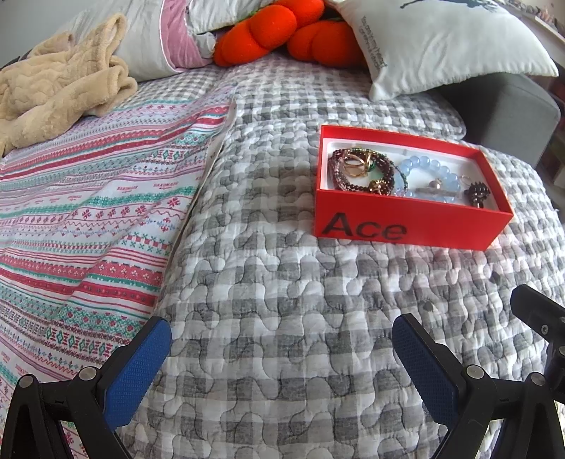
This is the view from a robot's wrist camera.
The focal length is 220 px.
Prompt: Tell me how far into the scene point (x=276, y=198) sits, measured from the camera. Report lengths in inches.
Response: 10.1 in

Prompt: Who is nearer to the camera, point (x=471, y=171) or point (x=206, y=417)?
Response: Point (x=206, y=417)

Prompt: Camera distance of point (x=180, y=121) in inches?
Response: 17.1 in

